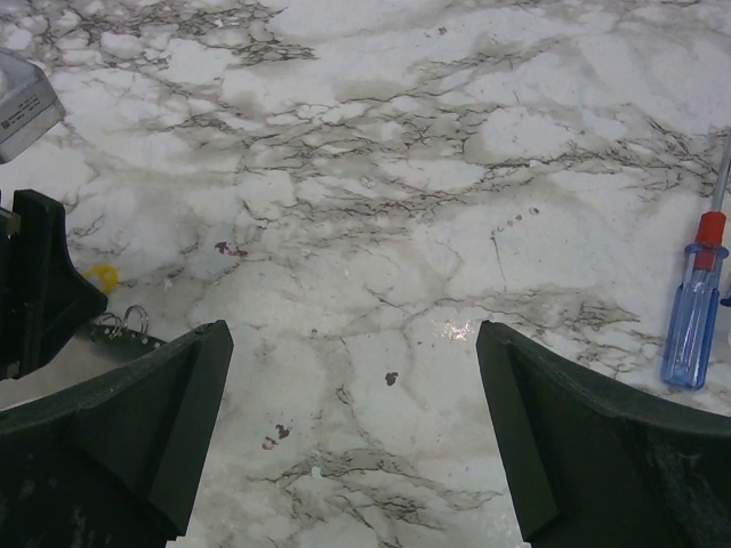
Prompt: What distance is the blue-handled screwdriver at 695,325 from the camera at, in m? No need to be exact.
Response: The depth is 0.28 m.

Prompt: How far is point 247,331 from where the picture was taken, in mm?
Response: The depth is 307 mm.

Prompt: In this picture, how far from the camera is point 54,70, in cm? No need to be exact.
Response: About 37 cm from the camera.

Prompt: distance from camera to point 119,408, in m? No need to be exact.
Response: It's about 0.09 m away.

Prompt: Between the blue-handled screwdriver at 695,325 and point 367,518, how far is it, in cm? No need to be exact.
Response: Straight line: 24 cm.

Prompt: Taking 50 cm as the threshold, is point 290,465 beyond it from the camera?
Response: No

